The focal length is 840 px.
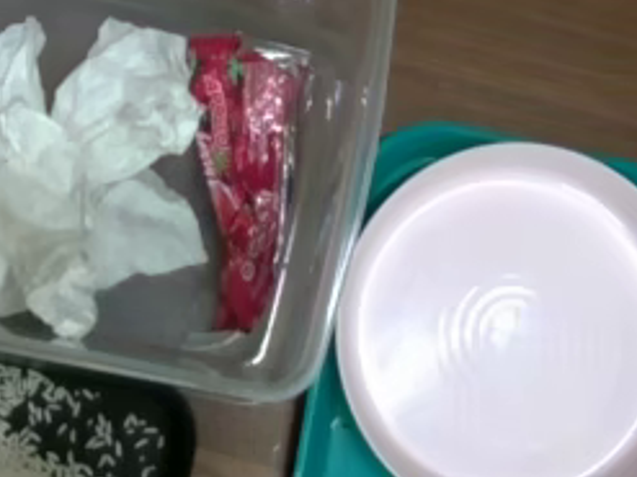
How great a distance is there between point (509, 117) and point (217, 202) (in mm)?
163

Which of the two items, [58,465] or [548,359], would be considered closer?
[58,465]

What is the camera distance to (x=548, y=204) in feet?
1.415

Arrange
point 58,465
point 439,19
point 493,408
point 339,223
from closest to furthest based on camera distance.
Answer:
point 339,223 → point 58,465 → point 493,408 → point 439,19

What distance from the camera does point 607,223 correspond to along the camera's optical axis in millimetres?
432

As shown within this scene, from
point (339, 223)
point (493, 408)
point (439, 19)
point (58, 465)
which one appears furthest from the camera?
point (439, 19)

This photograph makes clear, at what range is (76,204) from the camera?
35.8 cm

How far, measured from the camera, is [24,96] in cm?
36.4

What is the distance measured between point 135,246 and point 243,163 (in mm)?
62

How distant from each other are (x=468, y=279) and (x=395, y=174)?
0.064 metres

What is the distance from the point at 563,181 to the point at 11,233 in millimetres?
266

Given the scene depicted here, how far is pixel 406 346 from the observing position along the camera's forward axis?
16.20 inches

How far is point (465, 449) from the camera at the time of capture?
410 mm

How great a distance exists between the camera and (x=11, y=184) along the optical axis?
35.4 centimetres

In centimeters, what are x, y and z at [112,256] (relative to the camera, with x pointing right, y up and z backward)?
(-9.5, -0.9, -38.0)

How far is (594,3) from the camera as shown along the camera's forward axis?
46.2 centimetres

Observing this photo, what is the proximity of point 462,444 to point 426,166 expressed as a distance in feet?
0.449

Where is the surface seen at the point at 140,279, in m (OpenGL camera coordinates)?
(-0.084, -0.020, -0.391)

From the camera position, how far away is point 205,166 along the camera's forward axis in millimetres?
387

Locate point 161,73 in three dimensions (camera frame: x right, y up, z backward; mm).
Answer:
(-70, 72, -371)

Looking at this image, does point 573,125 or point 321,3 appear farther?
point 573,125

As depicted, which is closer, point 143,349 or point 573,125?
point 143,349

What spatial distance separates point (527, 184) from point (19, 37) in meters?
0.254
